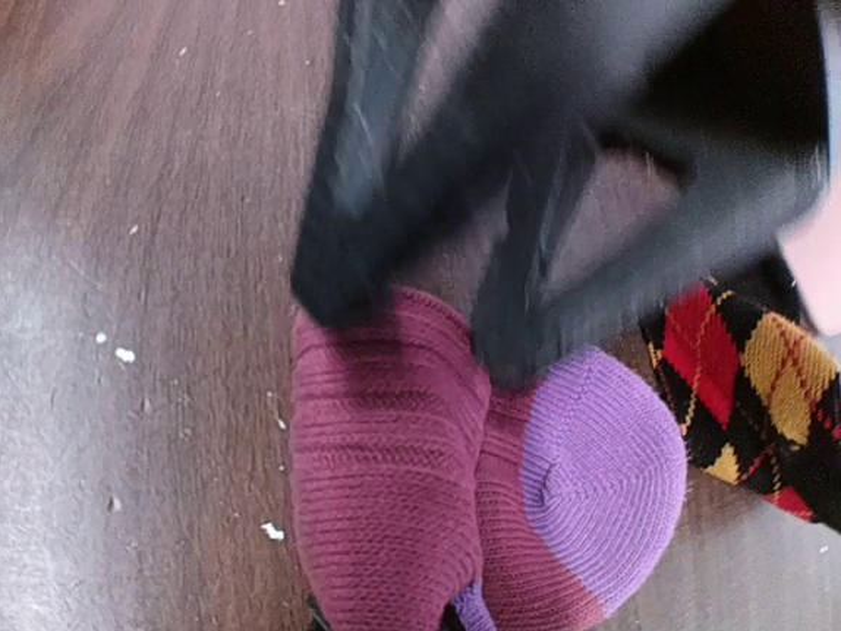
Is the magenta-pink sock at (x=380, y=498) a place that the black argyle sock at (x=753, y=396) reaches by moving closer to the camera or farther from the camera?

closer

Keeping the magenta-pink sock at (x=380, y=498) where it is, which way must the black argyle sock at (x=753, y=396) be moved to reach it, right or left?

left

